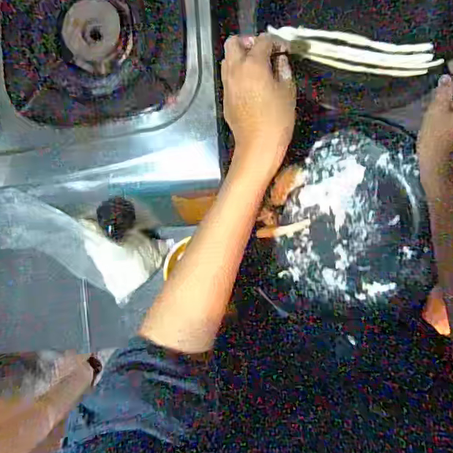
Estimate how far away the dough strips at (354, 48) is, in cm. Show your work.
Edges: (273, 37), (444, 60)
Actual size: about 21.6 cm
Apparent size = sqrt((444 - 273)^2 + (60 - 37)^2) = 173 px
Focal length: about 460 px
Depth = focal length * actual size / apparent size = 460 * 21.6 / 173 = 57.4 cm
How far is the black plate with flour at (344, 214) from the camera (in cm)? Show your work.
Edges: (340, 117), (340, 315)
Actual size: about 25.0 cm
Apparent size = 315 - 117 = 198 px
Depth = focal length * actual size / apparent size = 460 * 25.0 / 198 = 58.1 cm
